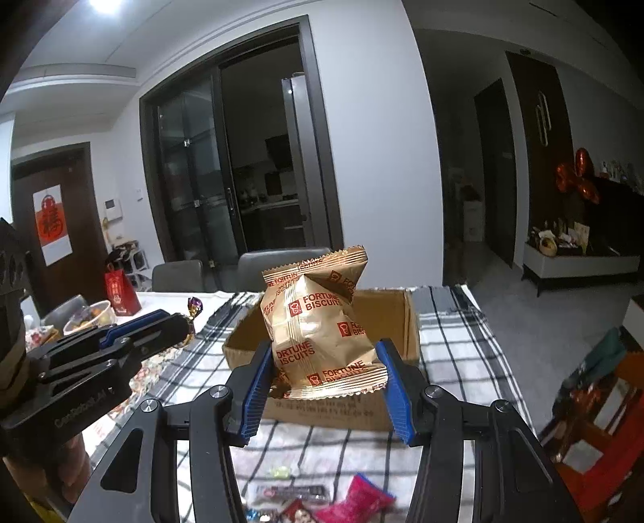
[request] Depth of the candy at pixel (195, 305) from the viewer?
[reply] About 15.3 cm.
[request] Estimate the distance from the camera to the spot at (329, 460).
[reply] About 25.9 cm.
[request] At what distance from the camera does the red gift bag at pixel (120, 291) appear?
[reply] About 71.5 cm.
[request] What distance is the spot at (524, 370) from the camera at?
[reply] About 102.1 cm.
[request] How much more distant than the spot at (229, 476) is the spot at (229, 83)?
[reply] About 224.6 cm.
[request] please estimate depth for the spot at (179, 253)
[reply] About 192.4 cm.
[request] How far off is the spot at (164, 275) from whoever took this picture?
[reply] About 93.7 cm.
